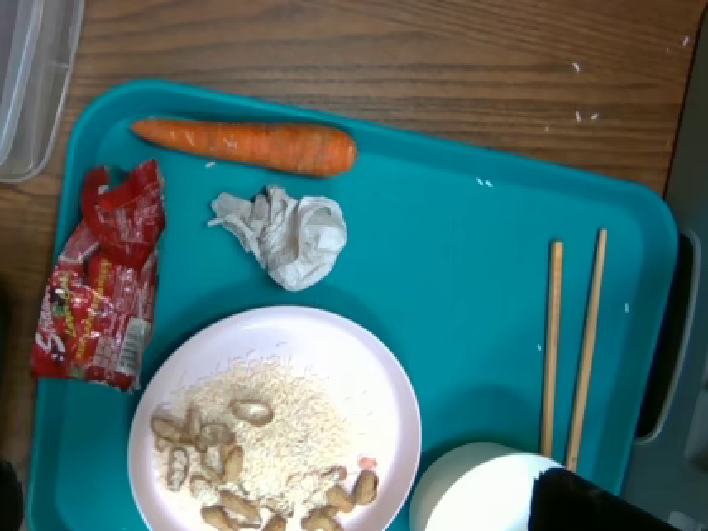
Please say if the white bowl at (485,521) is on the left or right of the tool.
right
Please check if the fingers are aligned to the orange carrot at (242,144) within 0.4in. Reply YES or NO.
NO
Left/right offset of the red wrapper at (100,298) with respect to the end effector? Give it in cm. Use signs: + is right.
-9.9
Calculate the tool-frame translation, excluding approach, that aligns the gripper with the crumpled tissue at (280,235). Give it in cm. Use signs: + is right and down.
0.2, 3.0
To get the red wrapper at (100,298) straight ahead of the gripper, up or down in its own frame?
down
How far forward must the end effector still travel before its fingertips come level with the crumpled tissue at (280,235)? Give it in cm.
21.9
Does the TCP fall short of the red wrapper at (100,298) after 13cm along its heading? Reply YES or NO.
YES
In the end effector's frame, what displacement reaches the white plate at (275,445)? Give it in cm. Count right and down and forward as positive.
-0.1, 16.0, 19.3
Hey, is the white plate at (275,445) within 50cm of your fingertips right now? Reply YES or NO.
YES
